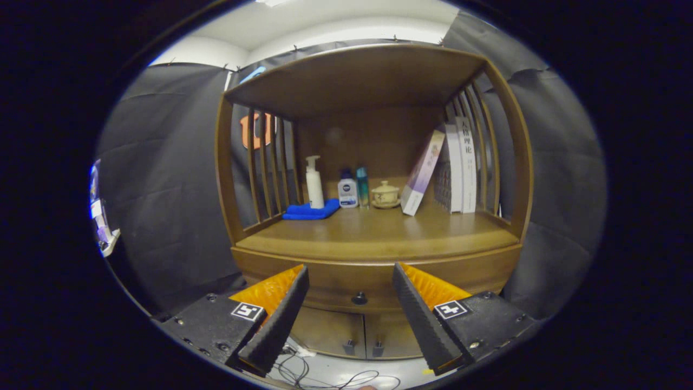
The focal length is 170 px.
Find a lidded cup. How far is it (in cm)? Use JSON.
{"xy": [386, 195], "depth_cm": 47.6}
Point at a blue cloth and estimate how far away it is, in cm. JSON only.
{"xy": [308, 211], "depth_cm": 47.2}
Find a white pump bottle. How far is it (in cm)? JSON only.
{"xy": [314, 183], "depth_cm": 53.4}
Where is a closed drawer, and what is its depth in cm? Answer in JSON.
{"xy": [374, 281], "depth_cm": 21.9}
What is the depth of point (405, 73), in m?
0.27
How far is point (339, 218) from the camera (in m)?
0.45
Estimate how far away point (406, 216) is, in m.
0.40
